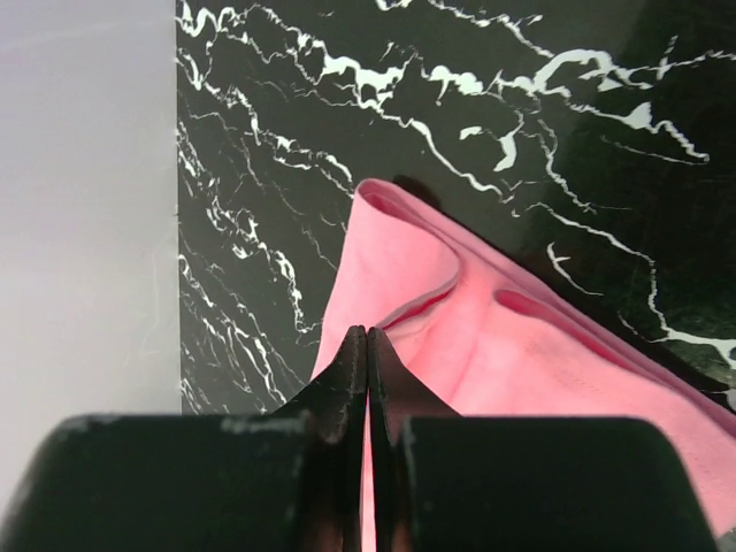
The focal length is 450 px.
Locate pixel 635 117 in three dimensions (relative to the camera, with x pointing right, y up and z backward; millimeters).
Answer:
(87, 54, -148)

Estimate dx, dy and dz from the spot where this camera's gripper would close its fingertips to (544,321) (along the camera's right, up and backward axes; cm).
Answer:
(7.0, 0.3, -2.9)

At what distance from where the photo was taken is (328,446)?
0.142 ft

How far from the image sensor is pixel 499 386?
0.206 metres

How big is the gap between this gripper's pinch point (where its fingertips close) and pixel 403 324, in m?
0.076

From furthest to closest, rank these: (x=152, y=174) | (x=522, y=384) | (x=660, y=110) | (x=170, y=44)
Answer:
(x=152, y=174) → (x=170, y=44) → (x=522, y=384) → (x=660, y=110)

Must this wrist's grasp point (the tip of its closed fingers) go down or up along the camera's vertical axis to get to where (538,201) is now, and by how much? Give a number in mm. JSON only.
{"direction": "up", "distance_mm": 51}

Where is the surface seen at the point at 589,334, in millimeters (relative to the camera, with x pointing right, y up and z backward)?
(83, -20, -171)

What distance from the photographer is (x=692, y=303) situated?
5.84 inches

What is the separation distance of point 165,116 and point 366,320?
30.9cm

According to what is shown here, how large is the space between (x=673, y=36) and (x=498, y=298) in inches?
4.26

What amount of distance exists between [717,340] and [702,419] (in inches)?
1.02

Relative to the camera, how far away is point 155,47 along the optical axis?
38.5 centimetres

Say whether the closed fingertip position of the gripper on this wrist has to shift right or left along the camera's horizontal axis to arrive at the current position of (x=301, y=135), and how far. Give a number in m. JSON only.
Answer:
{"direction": "left", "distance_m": 0.043}

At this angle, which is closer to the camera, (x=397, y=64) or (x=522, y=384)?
(x=522, y=384)

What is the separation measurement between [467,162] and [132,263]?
420 millimetres

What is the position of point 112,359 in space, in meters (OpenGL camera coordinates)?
(-0.316, -0.095, -0.541)

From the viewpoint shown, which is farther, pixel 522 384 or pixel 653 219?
pixel 522 384

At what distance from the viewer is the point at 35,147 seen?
0.367 meters

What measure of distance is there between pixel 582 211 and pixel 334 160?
15.0 cm

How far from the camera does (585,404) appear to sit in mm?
174

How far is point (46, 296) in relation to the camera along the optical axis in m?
0.443

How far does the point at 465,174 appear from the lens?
203 millimetres

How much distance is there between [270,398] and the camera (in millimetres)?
422

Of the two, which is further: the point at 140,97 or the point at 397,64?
the point at 140,97

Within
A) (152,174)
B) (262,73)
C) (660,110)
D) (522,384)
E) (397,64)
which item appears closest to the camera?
(660,110)

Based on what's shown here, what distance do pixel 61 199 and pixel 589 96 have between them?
0.434m
